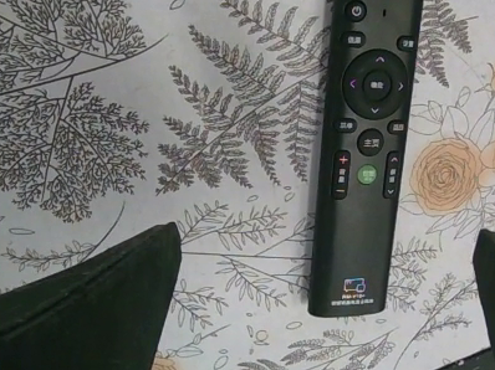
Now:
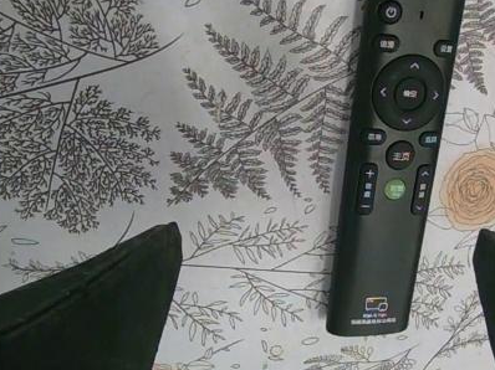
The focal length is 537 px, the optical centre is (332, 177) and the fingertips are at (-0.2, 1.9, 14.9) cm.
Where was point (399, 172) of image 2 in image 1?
[370, 158]
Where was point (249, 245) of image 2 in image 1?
[233, 232]
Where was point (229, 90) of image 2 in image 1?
[211, 85]
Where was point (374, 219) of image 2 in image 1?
[349, 203]
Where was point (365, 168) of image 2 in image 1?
[338, 154]
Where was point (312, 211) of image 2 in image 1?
[292, 199]
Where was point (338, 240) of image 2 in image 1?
[317, 226]
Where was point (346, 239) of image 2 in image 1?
[324, 224]
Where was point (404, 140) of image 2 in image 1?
[374, 128]
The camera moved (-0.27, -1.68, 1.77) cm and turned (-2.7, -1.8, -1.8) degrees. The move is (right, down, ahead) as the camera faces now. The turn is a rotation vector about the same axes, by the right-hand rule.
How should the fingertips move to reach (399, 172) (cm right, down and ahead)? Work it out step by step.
In image 1: (370, 158)
Lens distortion: small
Corrected for the turn = (370, 158) rotated by (2.7, 1.8, 1.8) degrees = (388, 134)
Shift in y = 134 − 172 = -38 px
Pixels from centre = 134 − 177 = -43 px
Depth = (focal length × move down − pixels from centre × move ahead) / shift = (537 × (-1.68) − (-43) × 1.77) / (-38) = (-902.16 − (-76.11)) / (-38) = -826.05 / (-38) = 21.7 cm
Right of the camera = (x − centre x) × depth / focal length = (399 − 332) × 21.7 / 537 = 2.7 cm
Down from the camera = (y − centre y) × depth / focal length = (172 − 177) × 21.7 / 537 = -0.2 cm
From the fingertips = (right, down, depth) − fingertips = (2.7, -0.2, 21.7) − (-0.2, 1.9, 14.9) = (2.9, -2.1, 6.8) cm
Between the fingers? no
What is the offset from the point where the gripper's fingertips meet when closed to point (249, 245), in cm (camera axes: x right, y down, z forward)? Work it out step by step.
In image 1: (233, 232)
Lens distortion: small
Corrected for the turn = (233, 232) rotated by (2.7, 1.8, 1.8) degrees = (249, 203)
Shift in y = 203 − 245 = -42 px
Pixels from centre = 203 − 177 = 26 px
Depth = (focal length × move down − pixels from centre × move ahead) / shift = (537 × (-1.68) − 26 × 1.77) / (-42) = (-902.16 − 46.02) / (-42) = -948.18 / (-42) = 22.6 cm
Right of the camera = (x − centre x) × depth / focal length = (249 − 332) × 22.6 / 537 = -3.5 cm
Down from the camera = (y − centre y) × depth / focal length = (245 − 177) × 22.6 / 537 = 2.9 cm
From the fingertips = (right, down, depth) − fingertips = (-3.5, 2.9, 22.6) − (-0.2, 1.9, 14.9) = (-3.3, 1.0, 7.7) cm
Between the fingers? no
